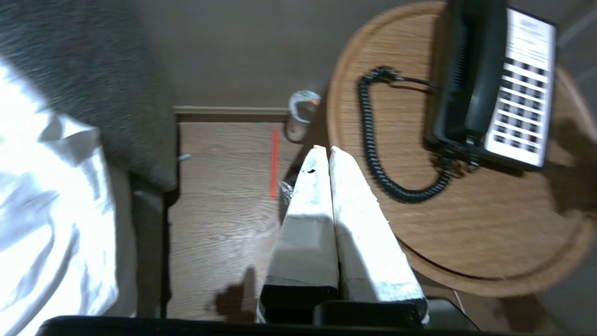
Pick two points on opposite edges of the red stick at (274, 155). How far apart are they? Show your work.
True size ≈ 23.6 cm
Endpoints: (273, 198), (275, 129)
Size in the image = √((275 − 273)² + (198 − 129)²) = 69 px
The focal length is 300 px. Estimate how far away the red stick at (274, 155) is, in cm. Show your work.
Depth = focal length × true size / size in the image = 300 × 23.6 / 69 = 102.6 cm
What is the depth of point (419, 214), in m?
0.360
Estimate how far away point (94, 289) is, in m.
0.320
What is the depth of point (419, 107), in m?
0.396
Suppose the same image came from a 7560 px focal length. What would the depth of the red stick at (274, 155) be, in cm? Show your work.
Depth = focal length × true size / size in the image = 7560 × 23.6 / 69 = 2585.7 cm
